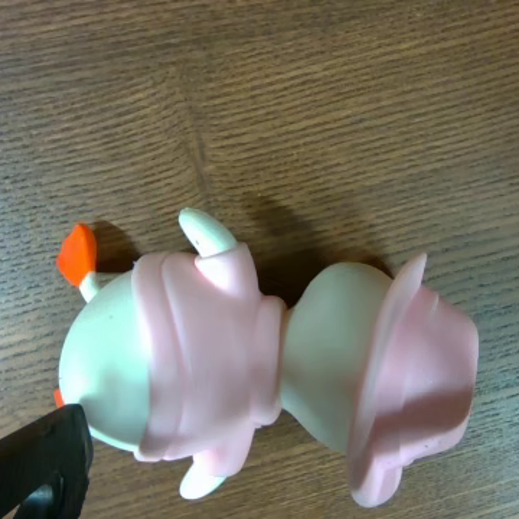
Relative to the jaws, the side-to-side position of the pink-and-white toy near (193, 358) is 31 mm left.
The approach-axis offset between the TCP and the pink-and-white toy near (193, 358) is 17 mm.
